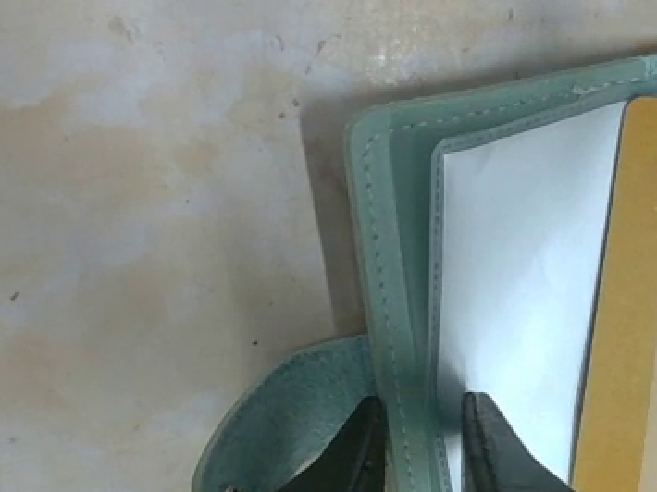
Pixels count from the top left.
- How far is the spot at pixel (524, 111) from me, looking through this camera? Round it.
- 6 in.
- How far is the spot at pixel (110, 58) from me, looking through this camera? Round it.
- 5 in.
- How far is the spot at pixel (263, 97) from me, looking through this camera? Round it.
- 5 in.
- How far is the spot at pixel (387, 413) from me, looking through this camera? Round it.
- 6 in.
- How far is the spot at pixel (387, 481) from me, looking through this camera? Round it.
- 6 in.
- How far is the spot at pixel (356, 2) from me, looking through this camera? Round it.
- 5 in.
